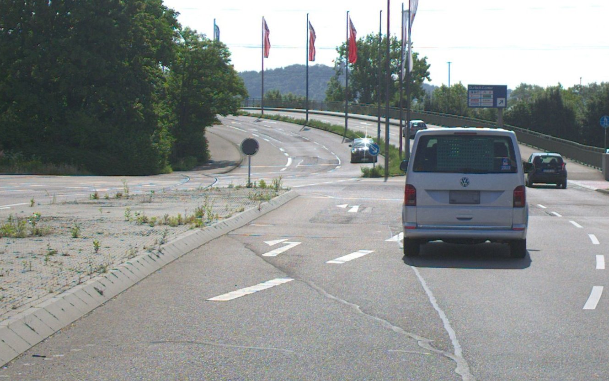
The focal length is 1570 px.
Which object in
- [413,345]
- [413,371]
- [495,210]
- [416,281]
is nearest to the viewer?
[413,371]

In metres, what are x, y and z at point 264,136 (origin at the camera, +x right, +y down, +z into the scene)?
(-1.46, -1.91, 56.30)

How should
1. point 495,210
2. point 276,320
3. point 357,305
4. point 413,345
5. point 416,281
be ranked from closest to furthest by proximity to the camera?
point 413,345 → point 276,320 → point 357,305 → point 416,281 → point 495,210

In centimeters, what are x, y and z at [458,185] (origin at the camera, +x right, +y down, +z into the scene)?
(218, -8, 2217)

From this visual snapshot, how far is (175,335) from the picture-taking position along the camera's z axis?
507 inches

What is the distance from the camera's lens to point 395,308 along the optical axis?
15447mm

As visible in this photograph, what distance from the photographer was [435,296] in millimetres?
16934

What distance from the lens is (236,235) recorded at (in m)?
27.7

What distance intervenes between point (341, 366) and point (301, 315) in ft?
11.7

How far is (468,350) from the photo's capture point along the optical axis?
481 inches

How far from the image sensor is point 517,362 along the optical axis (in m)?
11.5

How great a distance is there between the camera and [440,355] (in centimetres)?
1182

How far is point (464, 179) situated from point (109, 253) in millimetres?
5251

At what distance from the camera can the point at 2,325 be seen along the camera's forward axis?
1193cm

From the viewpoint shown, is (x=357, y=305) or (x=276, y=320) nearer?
(x=276, y=320)

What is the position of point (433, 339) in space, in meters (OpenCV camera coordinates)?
(1.06, 1.22, 12.90)

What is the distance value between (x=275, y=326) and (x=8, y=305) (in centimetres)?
230

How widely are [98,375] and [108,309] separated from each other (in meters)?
4.33

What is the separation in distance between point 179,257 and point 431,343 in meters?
8.91

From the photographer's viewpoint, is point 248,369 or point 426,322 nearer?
point 248,369

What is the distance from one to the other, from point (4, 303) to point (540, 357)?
15.5ft

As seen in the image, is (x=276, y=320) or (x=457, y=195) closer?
(x=276, y=320)

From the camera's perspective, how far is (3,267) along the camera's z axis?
17583 millimetres
